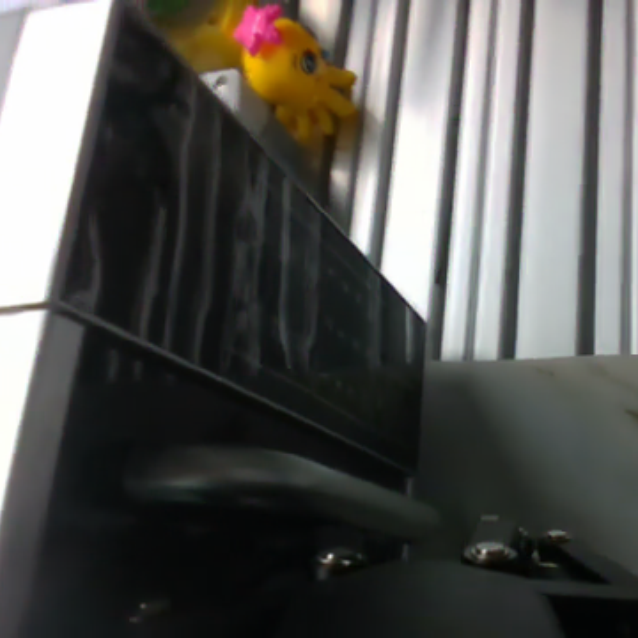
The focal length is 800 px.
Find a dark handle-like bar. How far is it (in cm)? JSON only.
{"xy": [280, 488], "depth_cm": 20.0}
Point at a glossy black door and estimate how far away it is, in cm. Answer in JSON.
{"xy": [225, 303], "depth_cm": 22.1}
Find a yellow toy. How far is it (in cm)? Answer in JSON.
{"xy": [287, 71], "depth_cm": 45.8}
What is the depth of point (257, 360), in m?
0.236
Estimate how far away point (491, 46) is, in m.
0.480
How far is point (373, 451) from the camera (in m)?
0.324
